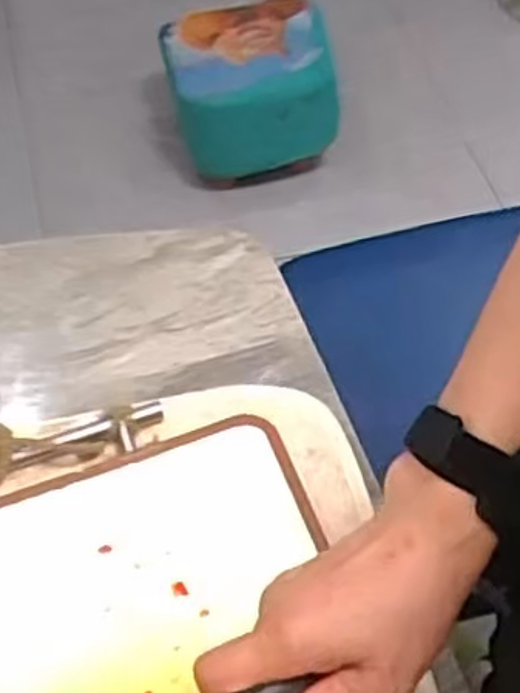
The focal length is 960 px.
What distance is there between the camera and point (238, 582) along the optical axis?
1.710 ft

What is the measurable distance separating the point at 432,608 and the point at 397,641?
1.9cm

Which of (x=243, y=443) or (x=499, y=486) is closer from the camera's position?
(x=499, y=486)

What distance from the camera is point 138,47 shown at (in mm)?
1807

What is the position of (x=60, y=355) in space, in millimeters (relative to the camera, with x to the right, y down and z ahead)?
(-131, 6, 634)

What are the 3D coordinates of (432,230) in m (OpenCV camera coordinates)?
(0.187, -0.126, 1.035)

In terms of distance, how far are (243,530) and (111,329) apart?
0.589ft

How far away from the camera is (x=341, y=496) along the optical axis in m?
0.566

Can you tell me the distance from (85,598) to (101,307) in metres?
0.209

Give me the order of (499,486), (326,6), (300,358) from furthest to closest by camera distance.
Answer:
(326,6)
(300,358)
(499,486)

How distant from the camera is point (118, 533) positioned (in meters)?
0.539

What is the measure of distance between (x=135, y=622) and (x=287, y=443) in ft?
0.461

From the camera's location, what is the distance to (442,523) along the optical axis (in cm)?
38.8

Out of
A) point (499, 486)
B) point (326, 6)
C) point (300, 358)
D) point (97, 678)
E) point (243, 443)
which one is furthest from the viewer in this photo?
point (326, 6)

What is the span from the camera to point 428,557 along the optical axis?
1.275ft

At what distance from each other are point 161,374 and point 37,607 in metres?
0.167

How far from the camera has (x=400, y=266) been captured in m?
1.020

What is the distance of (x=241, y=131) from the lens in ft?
4.769

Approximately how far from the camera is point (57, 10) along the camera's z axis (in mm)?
1810

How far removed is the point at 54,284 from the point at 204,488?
0.655 feet

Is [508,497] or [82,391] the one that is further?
[82,391]

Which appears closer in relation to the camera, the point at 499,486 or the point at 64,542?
the point at 499,486

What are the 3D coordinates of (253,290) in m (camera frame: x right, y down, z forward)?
(-0.004, -0.039, 0.659)
